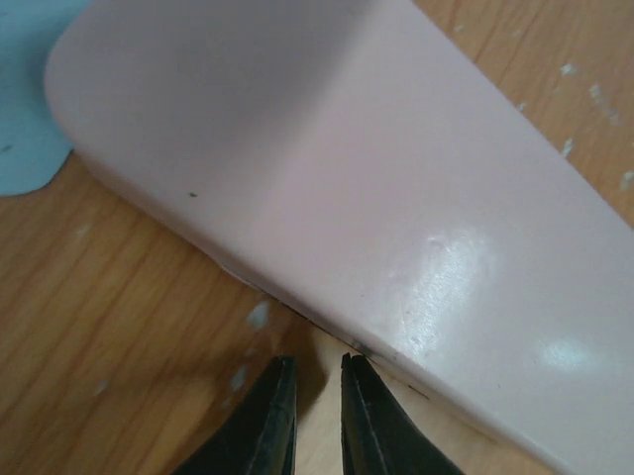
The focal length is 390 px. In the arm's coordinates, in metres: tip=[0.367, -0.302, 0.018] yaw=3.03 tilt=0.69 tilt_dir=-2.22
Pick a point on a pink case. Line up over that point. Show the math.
Pink case: at (318, 141)
Where the gripper would land: (308, 375)
Gap right in the image ≈ -0.013 m (as if seen from straight overhead; perspective puts the point's pixel right of the landing spot)
Gap up in the image ≈ 0.049 m
Image right, in the arm's axes = (cos(yaw), sin(yaw)) = (cos(3.03), sin(3.03)) = (-0.994, 0.111)
Image up, in the arm's axes = (-sin(yaw), cos(yaw)) = (-0.111, -0.994)
Move = gap right × image right + gap up × image up = -0.013 × (-0.994, 0.111) + 0.049 × (-0.111, -0.994) = (0.007, -0.050) m
Target = tip + move = (0.367, -0.302) + (0.007, -0.050) = (0.374, -0.352) m
Distance to move = √(0.007² + (-0.050)²) = 0.050 m
Lined up to begin with (within 0.02 m)? 0.050 ≥ 0.02, so no
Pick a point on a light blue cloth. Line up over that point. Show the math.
Light blue cloth: at (34, 147)
Where the gripper would land: (308, 375)
Gap right in the image ≈ -0.065 m
Gap up in the image ≈ 0.052 m
Image right, in the arm's axes = (cos(yaw), sin(yaw)) = (cos(3.03), sin(3.03)) = (-0.994, 0.111)
Image up, in the arm's axes = (-sin(yaw), cos(yaw)) = (-0.111, -0.994)
Move = gap right × image right + gap up × image up = -0.065 × (-0.994, 0.111) + 0.052 × (-0.111, -0.994) = (0.059, -0.059) m
Target = tip + move = (0.367, -0.302) + (0.059, -0.059) = (0.426, -0.361) m
Distance to move = √(0.059² + (-0.059)²) = 0.083 m
Lined up to begin with (within 0.02 m)? 0.083 ≥ 0.02, so no
